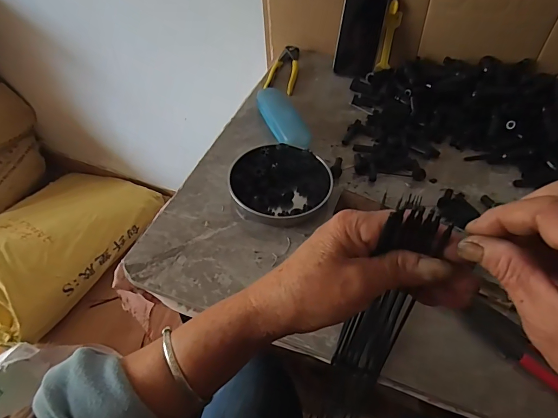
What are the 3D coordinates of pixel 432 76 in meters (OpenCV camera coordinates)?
(0.292, -0.254, 0.707)

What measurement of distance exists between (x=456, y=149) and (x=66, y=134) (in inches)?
55.76

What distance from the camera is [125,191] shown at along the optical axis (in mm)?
1349

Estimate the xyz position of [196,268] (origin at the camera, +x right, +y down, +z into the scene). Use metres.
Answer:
(-0.099, 0.072, 0.443)

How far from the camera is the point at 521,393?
0.361 meters

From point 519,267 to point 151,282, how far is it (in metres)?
0.364

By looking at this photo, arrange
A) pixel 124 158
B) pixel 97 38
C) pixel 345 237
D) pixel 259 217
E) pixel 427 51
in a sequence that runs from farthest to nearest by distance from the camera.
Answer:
1. pixel 124 158
2. pixel 97 38
3. pixel 427 51
4. pixel 259 217
5. pixel 345 237

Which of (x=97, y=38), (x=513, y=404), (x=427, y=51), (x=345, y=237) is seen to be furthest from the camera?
(x=97, y=38)

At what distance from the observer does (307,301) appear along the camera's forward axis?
22.3 centimetres

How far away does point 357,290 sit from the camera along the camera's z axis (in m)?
0.220

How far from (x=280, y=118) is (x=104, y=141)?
1.107 meters

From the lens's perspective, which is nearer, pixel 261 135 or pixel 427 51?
pixel 261 135

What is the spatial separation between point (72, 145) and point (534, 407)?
5.261 ft

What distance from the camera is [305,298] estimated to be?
0.224 meters

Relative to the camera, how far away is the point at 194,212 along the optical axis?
19.64 inches

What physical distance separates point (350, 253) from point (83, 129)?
1485 millimetres

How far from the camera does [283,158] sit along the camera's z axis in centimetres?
53.6

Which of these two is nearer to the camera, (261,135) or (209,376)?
(209,376)

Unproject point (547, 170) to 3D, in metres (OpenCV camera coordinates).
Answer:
(0.420, -0.060, 0.578)

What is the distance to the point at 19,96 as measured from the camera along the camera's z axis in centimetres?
133.1

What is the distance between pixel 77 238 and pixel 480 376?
1.185 meters

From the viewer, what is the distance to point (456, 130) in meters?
0.623

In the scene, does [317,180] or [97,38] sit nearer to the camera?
[317,180]
